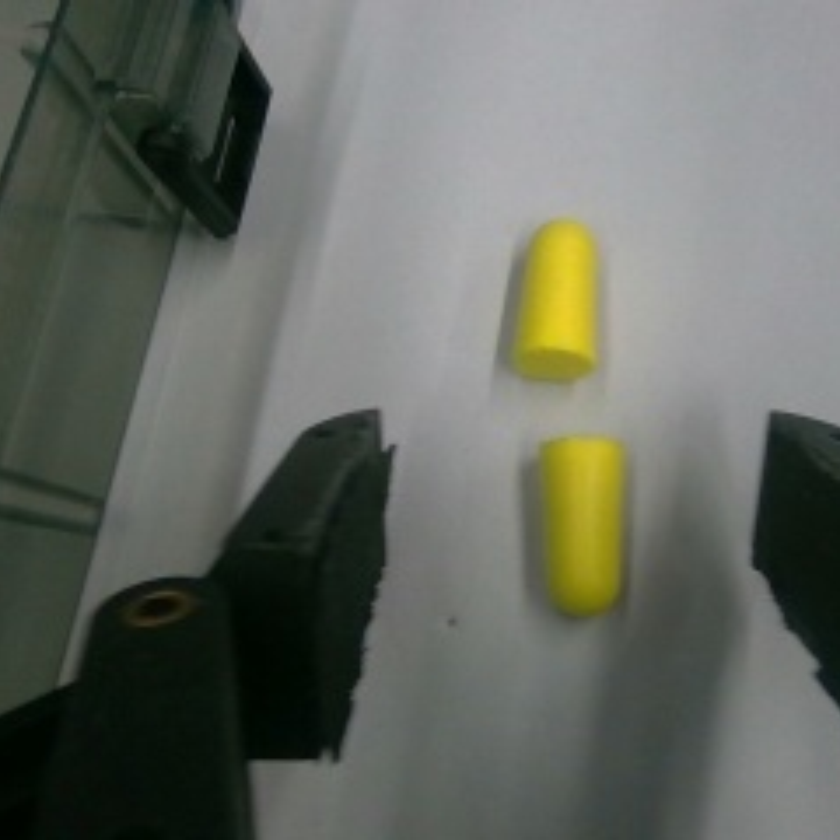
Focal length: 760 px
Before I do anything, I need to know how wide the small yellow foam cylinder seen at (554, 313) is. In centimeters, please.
1.1 cm
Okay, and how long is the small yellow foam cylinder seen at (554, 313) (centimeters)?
2.4 cm
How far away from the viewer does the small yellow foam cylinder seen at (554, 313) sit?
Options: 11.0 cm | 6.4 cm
11.0 cm
